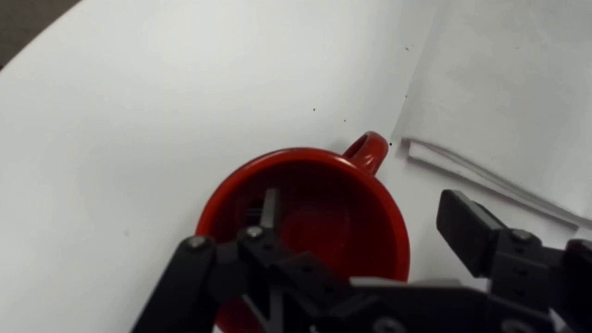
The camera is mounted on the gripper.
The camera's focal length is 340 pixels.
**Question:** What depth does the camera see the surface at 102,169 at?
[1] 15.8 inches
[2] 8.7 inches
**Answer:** 2

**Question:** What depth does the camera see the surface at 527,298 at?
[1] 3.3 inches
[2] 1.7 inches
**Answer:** 1

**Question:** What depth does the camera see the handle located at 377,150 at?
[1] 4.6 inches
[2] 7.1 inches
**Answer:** 2

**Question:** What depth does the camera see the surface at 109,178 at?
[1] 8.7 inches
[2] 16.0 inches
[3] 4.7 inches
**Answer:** 1

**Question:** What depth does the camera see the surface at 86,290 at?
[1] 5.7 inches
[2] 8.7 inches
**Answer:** 2

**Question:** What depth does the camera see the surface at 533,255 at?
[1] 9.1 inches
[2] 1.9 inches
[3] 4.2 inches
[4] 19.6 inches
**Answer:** 3

